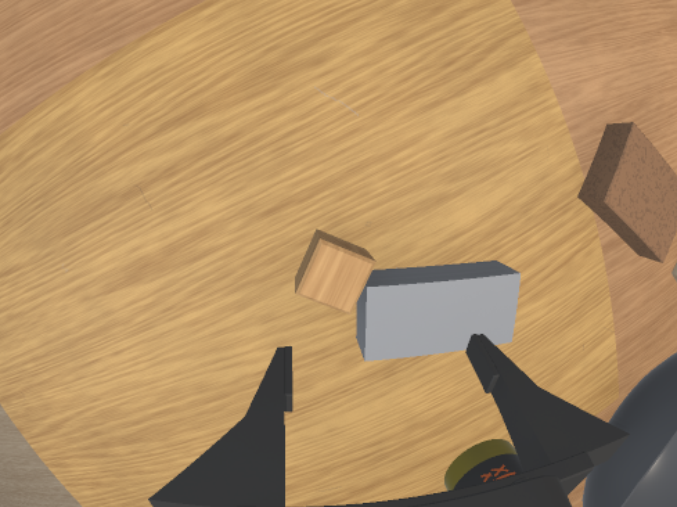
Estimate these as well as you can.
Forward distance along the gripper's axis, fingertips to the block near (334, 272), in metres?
0.033
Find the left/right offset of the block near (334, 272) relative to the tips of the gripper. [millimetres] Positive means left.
14
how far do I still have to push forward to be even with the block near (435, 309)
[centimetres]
2.8
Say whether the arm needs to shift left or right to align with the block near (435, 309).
right
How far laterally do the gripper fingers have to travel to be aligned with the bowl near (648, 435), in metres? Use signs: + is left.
-0.158
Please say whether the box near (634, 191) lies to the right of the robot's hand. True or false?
true
